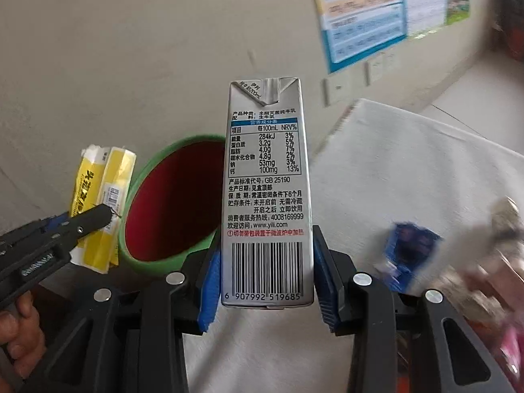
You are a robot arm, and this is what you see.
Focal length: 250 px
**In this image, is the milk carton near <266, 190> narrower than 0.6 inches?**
No

